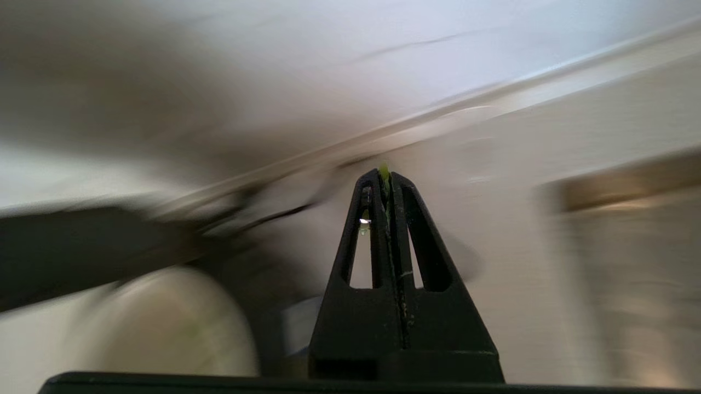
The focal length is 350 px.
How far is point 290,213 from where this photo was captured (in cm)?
47.3

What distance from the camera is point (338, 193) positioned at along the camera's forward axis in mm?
469

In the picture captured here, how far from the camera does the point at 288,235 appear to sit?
46.9 centimetres

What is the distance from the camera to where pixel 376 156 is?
1.520 feet
